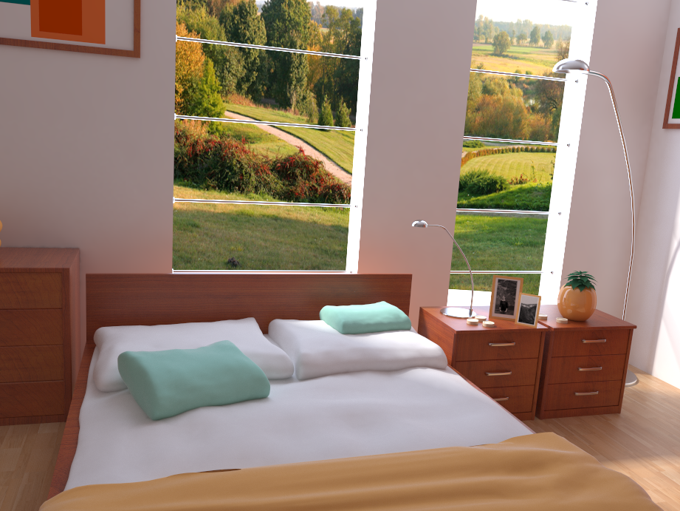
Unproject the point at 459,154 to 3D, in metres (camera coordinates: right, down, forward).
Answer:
(0.60, -0.51, 3.30)

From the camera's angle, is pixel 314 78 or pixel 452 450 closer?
pixel 452 450

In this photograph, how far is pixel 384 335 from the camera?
2.64 metres

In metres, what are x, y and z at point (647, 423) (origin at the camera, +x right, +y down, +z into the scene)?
(1.39, 0.76, 2.92)

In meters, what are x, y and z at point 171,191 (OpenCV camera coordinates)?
(-0.75, -0.29, 2.94)

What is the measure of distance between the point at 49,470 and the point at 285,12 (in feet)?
12.4

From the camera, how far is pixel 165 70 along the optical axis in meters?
2.83

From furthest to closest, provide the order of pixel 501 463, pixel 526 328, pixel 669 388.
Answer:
pixel 669 388
pixel 526 328
pixel 501 463

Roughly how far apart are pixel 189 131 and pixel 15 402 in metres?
2.80

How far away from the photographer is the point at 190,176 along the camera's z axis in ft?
16.3

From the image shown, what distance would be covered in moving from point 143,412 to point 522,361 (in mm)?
1604

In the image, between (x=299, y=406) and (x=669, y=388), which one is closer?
(x=299, y=406)

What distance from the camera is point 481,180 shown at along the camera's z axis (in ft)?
17.6

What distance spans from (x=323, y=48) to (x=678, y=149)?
272cm

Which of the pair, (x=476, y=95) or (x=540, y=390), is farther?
(x=476, y=95)

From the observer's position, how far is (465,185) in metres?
5.37

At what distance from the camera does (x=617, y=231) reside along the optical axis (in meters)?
3.66

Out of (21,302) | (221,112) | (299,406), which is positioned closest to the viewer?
(299,406)

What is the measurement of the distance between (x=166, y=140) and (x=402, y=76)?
3.74 feet

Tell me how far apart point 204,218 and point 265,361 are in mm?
2876

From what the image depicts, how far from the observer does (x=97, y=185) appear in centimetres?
284

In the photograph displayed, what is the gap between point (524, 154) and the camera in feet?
17.4

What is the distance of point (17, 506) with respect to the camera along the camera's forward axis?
79.2 inches
